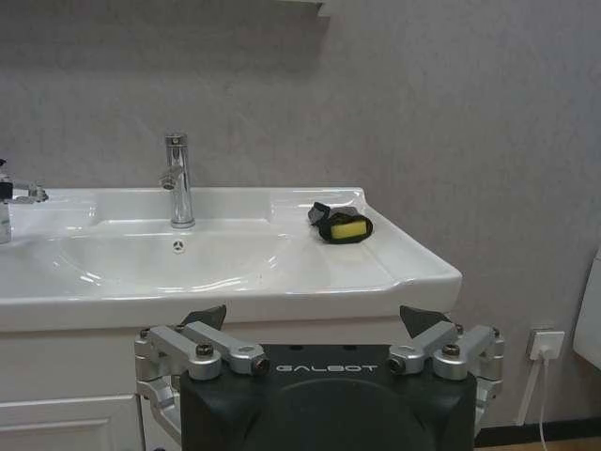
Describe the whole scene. A white washbasin with a chrome faucet stands against a plain grey wall, above white cabinetry. A small dark item with a yellow part rests on the right side of the basin's counter. Black and silver robot gripper parts are visible at the bottom, and a wall outlet with a white cord is at the lower right.
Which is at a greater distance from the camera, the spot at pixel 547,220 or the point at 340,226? the spot at pixel 547,220
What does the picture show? It shows a white bathroom sink with a chrome faucet against a grey wall, with robot gripper hardware in the foreground.
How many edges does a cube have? A cube has twelve edges.
